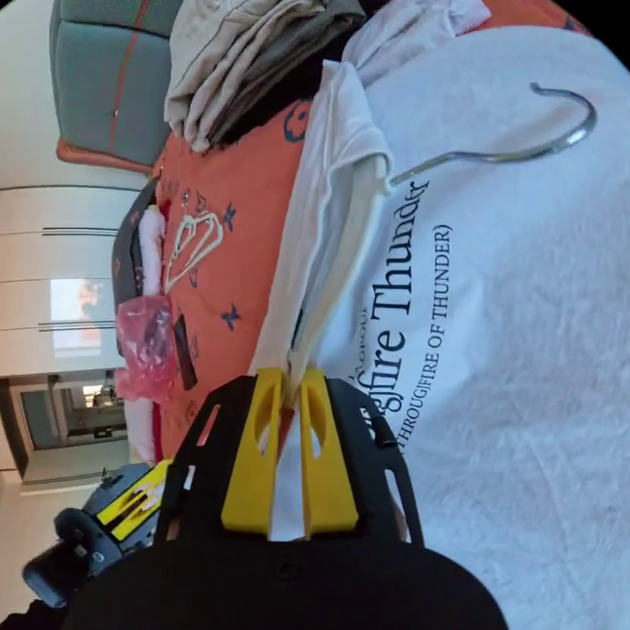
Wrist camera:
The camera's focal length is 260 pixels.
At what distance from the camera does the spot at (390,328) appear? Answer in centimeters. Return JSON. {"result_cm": 15.7}
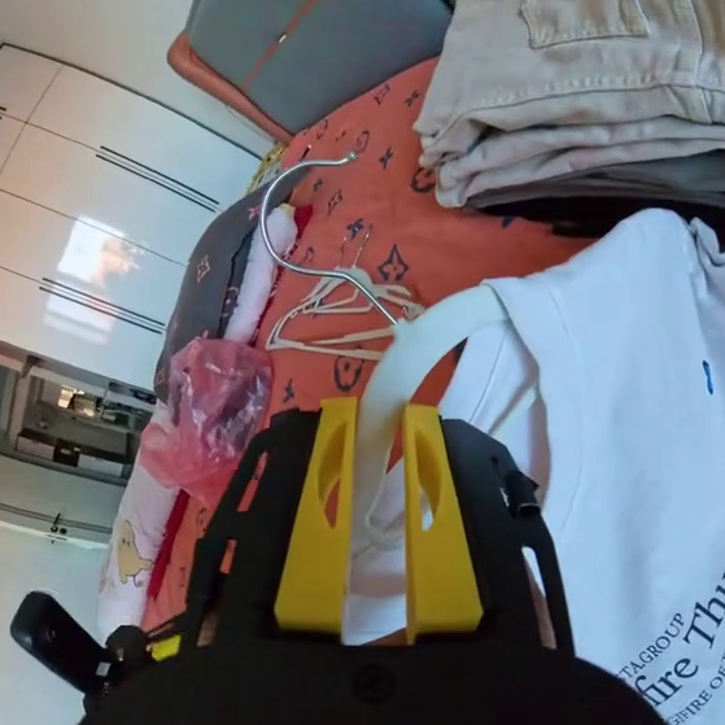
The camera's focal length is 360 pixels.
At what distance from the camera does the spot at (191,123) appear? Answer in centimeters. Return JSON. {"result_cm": 182.7}
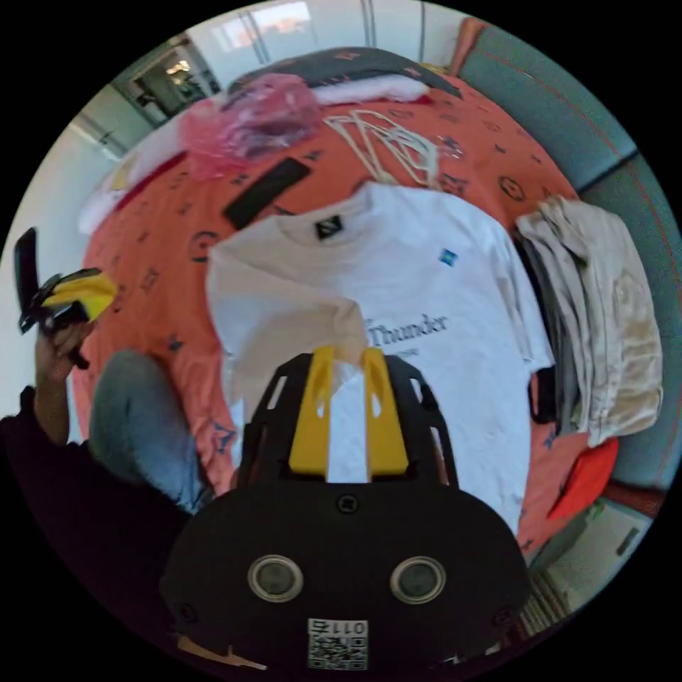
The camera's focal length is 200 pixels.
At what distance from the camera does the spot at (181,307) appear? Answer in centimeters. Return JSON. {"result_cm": 28.5}
